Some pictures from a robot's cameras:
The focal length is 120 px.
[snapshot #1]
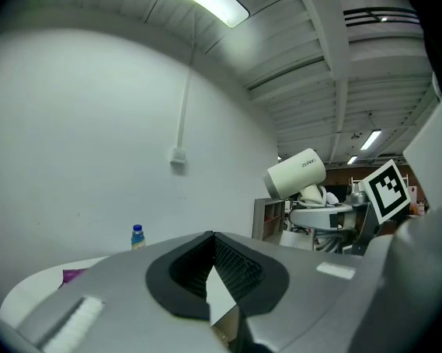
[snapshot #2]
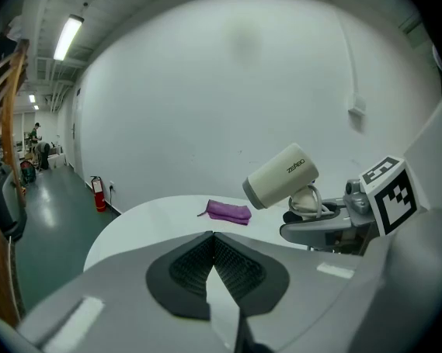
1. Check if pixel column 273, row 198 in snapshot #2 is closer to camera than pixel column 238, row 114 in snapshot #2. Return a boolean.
True
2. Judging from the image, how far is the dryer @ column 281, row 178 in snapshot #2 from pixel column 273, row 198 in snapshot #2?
Approximately 0.035 metres.
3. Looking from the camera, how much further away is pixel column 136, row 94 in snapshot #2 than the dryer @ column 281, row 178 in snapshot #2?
Approximately 0.498 metres.
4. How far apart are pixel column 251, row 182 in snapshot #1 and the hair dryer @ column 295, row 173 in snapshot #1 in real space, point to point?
Approximately 1.289 metres.
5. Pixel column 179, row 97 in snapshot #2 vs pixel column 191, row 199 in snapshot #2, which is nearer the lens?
Pixel column 191, row 199 in snapshot #2.
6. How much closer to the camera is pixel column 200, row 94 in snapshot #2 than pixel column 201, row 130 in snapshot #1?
0.373 metres.
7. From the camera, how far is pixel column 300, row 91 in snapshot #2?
Approximately 0.420 metres.
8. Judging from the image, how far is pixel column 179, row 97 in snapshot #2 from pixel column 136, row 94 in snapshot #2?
Approximately 0.452 metres.
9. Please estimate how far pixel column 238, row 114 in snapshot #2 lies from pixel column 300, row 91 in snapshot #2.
Approximately 0.324 metres.
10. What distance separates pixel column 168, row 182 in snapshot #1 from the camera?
Approximately 0.708 metres.
